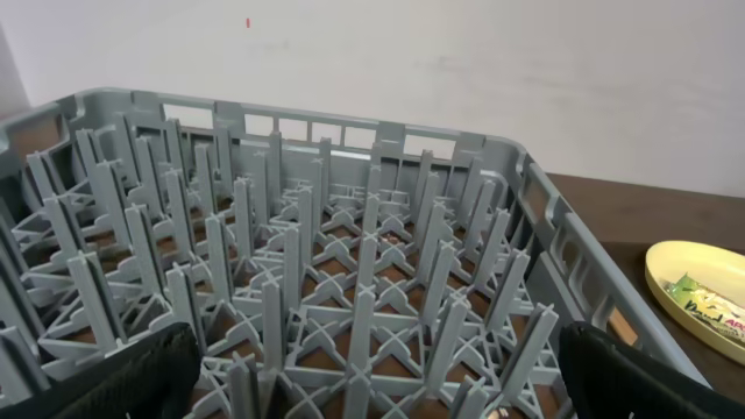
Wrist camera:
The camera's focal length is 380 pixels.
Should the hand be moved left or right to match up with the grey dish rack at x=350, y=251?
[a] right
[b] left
b
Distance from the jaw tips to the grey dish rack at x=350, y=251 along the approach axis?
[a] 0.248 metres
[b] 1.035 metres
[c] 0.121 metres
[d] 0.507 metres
a
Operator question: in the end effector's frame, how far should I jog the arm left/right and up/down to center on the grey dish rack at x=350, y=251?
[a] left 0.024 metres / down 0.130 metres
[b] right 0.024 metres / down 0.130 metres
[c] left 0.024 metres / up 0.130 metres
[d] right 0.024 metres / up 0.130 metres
a
